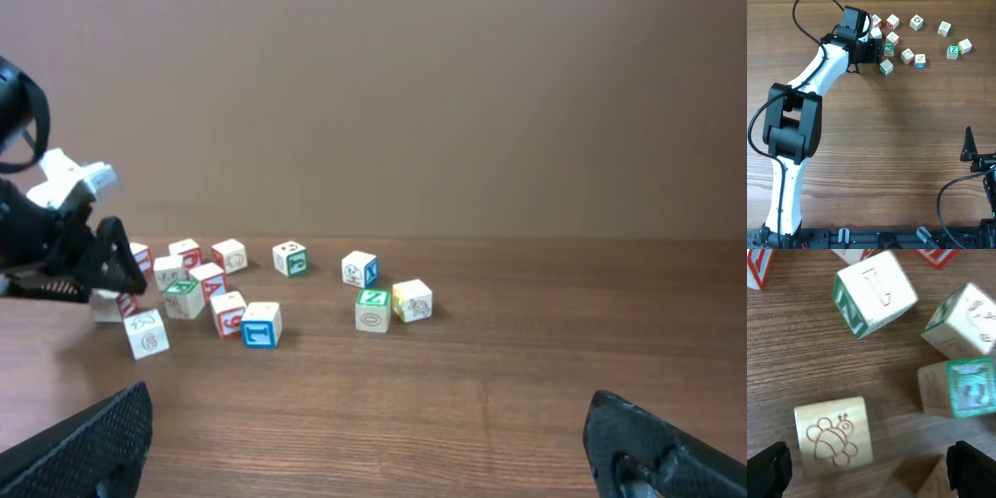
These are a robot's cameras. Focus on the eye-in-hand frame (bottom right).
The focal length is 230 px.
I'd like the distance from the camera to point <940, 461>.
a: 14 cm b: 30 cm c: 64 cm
a
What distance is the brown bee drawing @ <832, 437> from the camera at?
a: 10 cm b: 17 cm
a
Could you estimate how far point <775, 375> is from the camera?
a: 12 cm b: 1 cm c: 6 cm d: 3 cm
a
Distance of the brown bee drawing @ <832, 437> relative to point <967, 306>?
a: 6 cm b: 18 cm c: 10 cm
c
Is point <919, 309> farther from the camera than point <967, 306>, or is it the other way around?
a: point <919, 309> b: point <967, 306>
a
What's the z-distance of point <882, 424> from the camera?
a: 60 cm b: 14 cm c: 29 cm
b
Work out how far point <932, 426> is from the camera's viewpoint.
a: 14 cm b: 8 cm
a
